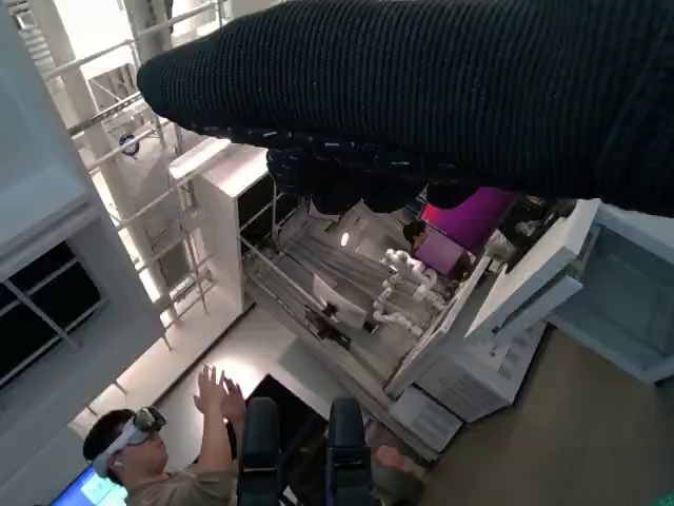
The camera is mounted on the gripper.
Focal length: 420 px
**Question:** the depth at pixel x=306, y=53?
**Answer:** 7.3 centimeters

**Question:** does pixel x=268, y=38 sit closer to the lens than pixel x=126, y=470 does
Return a boolean.
**Answer:** True

**Question:** what depth is pixel x=438, y=78 at
**Answer:** 6.5 centimeters

**Question:** How far does the camera sit from pixel x=357, y=74?
**Answer:** 7.0 centimeters

**Question:** Please report the distance between the lens and pixel x=389, y=109.
**Answer:** 7.0 centimeters

